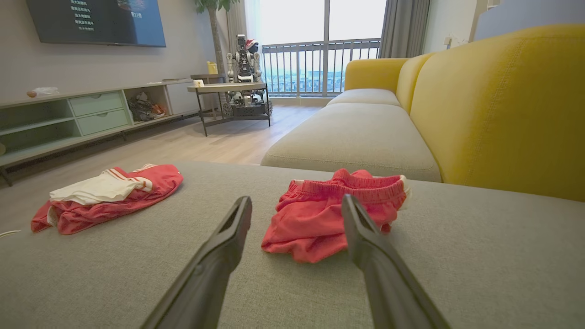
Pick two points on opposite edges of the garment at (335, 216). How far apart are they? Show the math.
Real span ≈ 8.1 cm
Opposite edges: (327, 180), (343, 249)
Span in pixels = √((343 - 327)² + (249 - 180)²) = 71 px
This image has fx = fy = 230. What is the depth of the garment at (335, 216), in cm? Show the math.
Distance from the camera = focal length × real span / span in pixels = 230 × 8.1 / 71 = 26.2 cm
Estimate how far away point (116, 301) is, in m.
0.245
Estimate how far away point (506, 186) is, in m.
0.524
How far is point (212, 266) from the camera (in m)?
0.074
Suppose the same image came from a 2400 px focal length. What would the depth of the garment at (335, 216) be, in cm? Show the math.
Distance from the camera = focal length × real span / span in pixels = 2400 × 8.1 / 71 = 273.8 cm
